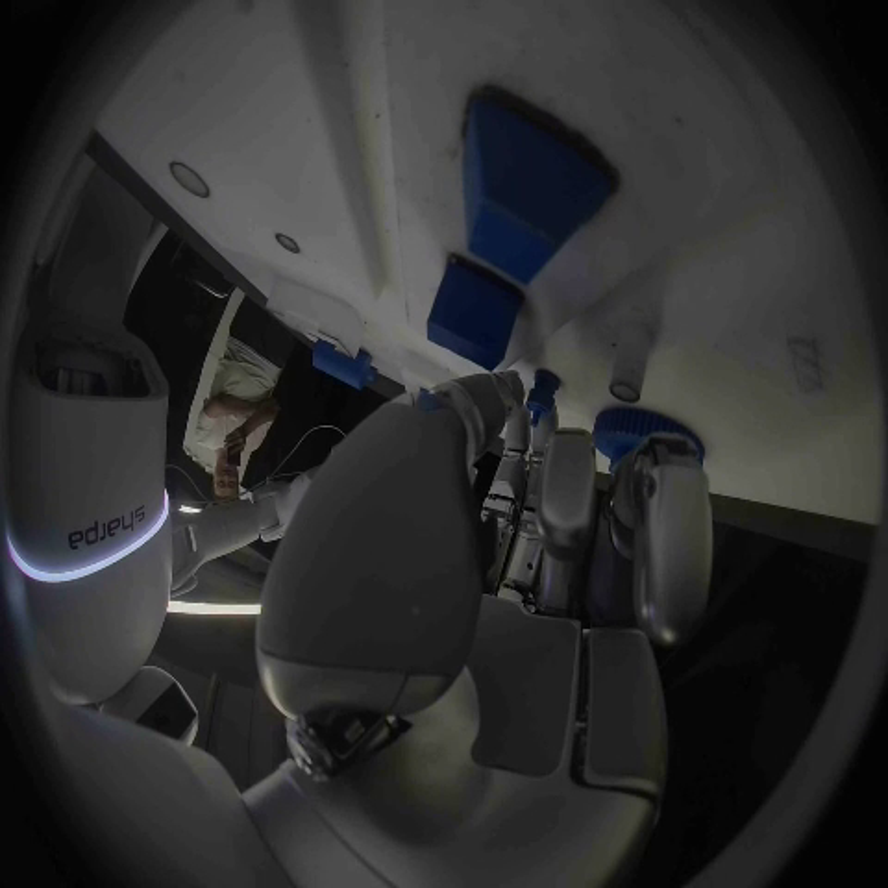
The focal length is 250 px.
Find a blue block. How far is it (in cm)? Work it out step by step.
Pixel: (472, 315)
Edges: (436, 300), (512, 329)
Size in the image = √((512 - 436)² + (329 - 300)²) = 81 px
Real size ≈ 2.1 cm
Distance from the camera = focal length × real size / size in the image = 250 × 2.1 / 81 = 6.5 cm
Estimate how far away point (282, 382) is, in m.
1.209
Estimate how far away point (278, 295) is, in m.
0.145
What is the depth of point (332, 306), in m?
0.149
